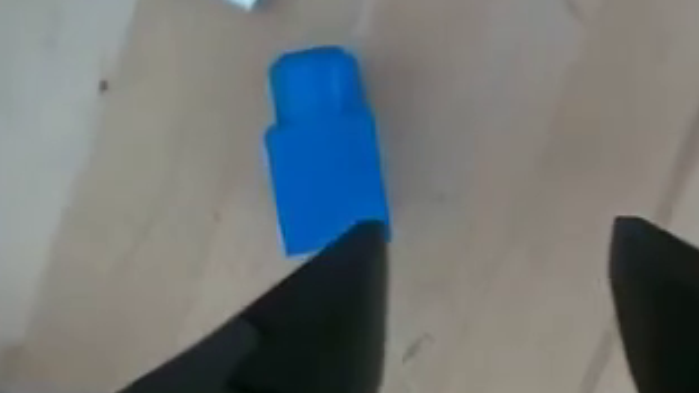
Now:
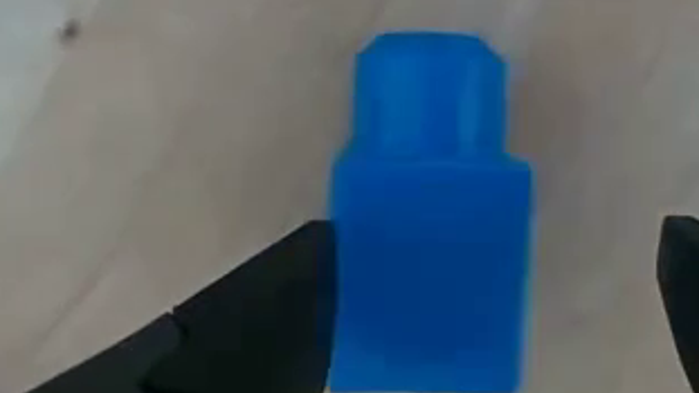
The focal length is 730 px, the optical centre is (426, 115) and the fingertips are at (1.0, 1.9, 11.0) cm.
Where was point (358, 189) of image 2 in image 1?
[277, 142]
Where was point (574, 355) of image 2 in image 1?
[437, 209]
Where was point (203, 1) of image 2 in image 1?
[176, 54]
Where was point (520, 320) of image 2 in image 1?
[376, 188]
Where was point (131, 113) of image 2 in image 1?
[149, 126]
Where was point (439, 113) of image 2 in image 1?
[320, 93]
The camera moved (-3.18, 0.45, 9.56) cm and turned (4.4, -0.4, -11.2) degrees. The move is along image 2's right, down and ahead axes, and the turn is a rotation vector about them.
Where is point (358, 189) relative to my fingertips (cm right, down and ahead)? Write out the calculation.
Same point in image 1: (277, 142)
Lens distortion: small
With the camera's turn undone = (277, 142) rotated by (-4.4, 0.4, 11.2) degrees = (274, 169)
Disparity in x = 274 − 358 = -84 px
Pixels from centre = 274 − 426 = -152 px
Depth = (focal length × move right − pixels from centre × move ahead) ÷ disparity = (730 × (-3.18) − (-152) × 9.56) ÷ (-84) = (-2321.4 − (-1453.12)) ÷ (-84) = -868.28 ÷ (-84) = 10.3 cm
Right of the camera = (x − centre x) × depth ÷ focal length = (358 − 426) × 10.3 ÷ 730 = -1.0 cm
Down from the camera = (y − centre y) × depth ÷ focal length = (189 − 115) × 10.3 ÷ 730 = 1.0 cm
From the fingertips = (right, down, depth) − fingertips = (-1.0, 1.0, 10.3) − (1.0, 1.9, 11.0) = (-2.0, -0.9, -0.7) cm
If I closed now, would that point be between the fingertips? yes
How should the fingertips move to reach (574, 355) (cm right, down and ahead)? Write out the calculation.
Same point in image 1: (437, 209)
Lens distortion: small
With the camera's turn undone = (437, 209) rotated by (-4.4, 0.4, 11.2) degrees = (418, 267)
Disparity in x = 418 − 574 = -156 px
Pixels from centre = 418 − 426 = -8 px
Depth = (focal length × move right − pixels from centre × move ahead) ÷ disparity = (730 × (-3.18) − (-8) × 9.56) ÷ (-156) = (-2321.4 − (-76.48)) ÷ (-156) = -2244.92 ÷ (-156) = 14.4 cm
Right of the camera = (x − centre x) × depth ÷ focal length = (574 − 426) × 14.4 ÷ 730 = 2.9 cm
Down from the camera = (y − centre y) × depth ÷ focal length = (355 − 115) × 14.4 ÷ 730 = 4.7 cm
From the fingertips = (right, down, depth) − fingertips = (2.9, 4.7, 14.4) − (1.0, 1.9, 11.0) = (1.9, 2.8, 3.4) cm
If I closed now, would that point be between the fingertips? no
